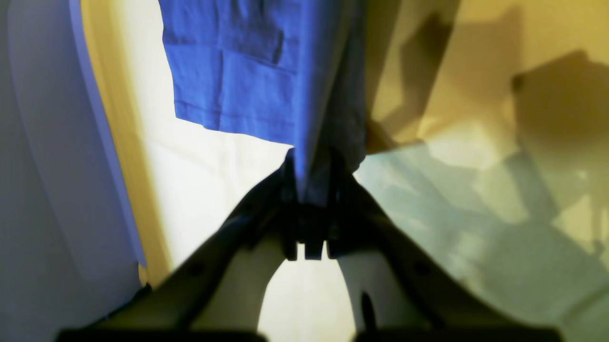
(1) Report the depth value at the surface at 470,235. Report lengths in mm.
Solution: That's 133 mm.
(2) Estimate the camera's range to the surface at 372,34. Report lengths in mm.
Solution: Looks like 132 mm.
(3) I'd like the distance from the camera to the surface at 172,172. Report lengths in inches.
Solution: I'd estimate 12.7 in.
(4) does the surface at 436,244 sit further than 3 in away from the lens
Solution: Yes
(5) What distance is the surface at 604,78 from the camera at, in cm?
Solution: 8.8 cm or so.
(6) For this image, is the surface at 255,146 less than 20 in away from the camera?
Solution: Yes
